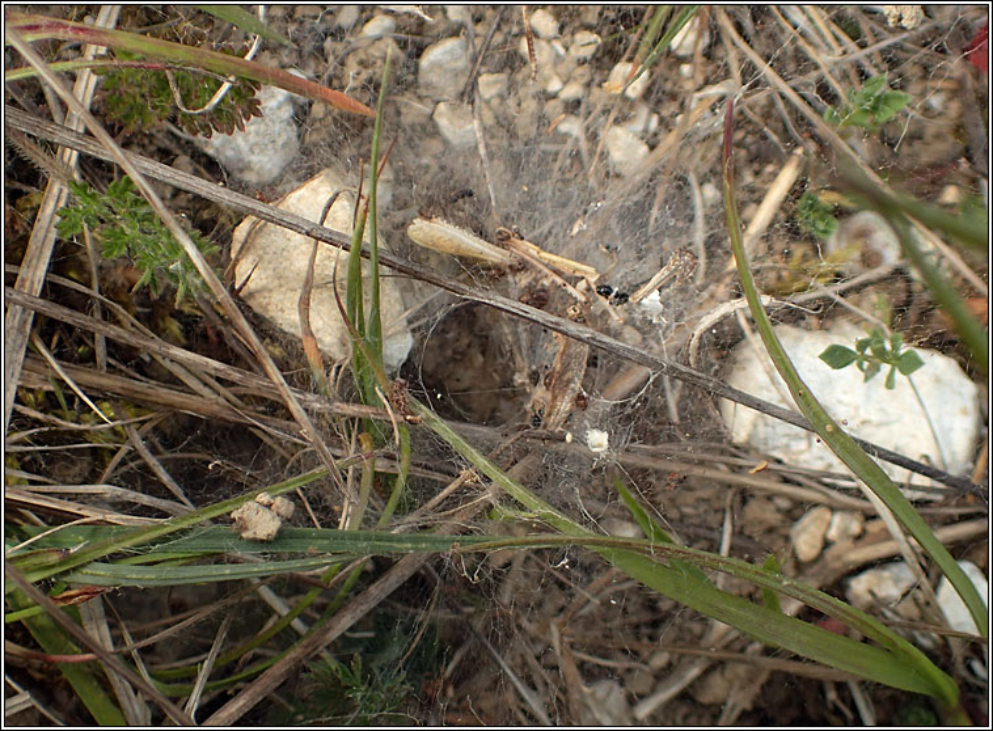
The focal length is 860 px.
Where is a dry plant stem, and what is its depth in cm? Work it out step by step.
Location: (469, 291)
Endpoints: (4, 108), (974, 487)
Size in pixels = √((974 − 4)² + (487 − 108)²) = 1041 px
Physical size ≈ 15.8 cm
Distance from the camera = focal length × physical size / size in pixels = 860 × 15.8 / 1041 = 13.1 cm
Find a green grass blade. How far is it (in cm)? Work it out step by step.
Location: (736, 608)
Endpoints: (414, 412), (956, 698)
Size in pixels = √((956 − 414)² + (698 − 412)²) = 613 px
Physical size ≈ 8.4 cm
Distance from the camera = focal length × physical size / size in pixels = 860 × 8.4 / 613 = 11.8 cm
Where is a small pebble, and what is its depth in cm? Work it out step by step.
Location: (443, 68)
Endpoints: (430, 96), (459, 38)
Size in pixels = √((459 − 430)² + (96 − 38)²) = 65 px
Physical size ≈ 1.1 cm
Distance from the camera = focal length × physical size / size in pixels = 860 × 1.1 / 65 = 14.6 cm
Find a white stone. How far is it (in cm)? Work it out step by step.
Location: (857, 406)
Endpoints: (729, 383), (977, 425)
Size in pixels = √((977 − 729)² + (425 − 383)²) = 252 px
Physical size ≈ 4.3 cm
Distance from the camera = focal length × physical size / size in pixels = 860 × 4.3 / 252 = 14.7 cm
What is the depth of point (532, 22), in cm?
15.2
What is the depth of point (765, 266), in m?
0.143
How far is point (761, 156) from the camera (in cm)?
15.0
